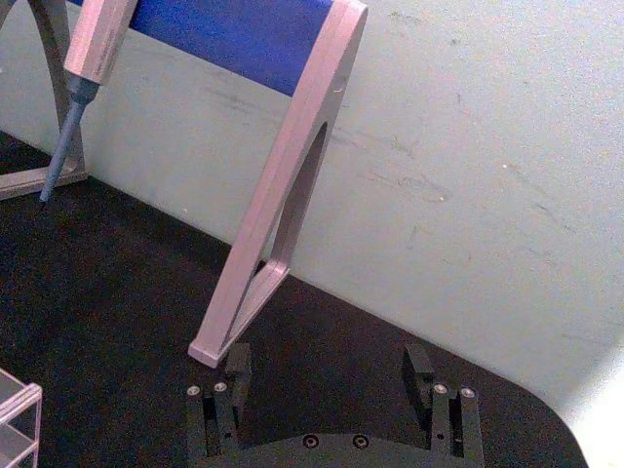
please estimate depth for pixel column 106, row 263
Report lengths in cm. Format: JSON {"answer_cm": 35.3}
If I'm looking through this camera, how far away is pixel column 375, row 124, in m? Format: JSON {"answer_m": 0.372}
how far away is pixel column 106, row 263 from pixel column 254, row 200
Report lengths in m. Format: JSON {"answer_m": 0.178}
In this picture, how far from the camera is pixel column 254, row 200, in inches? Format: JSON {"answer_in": 10.7}
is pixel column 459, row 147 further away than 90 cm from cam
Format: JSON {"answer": false}
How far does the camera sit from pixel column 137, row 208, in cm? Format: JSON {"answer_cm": 45.5}
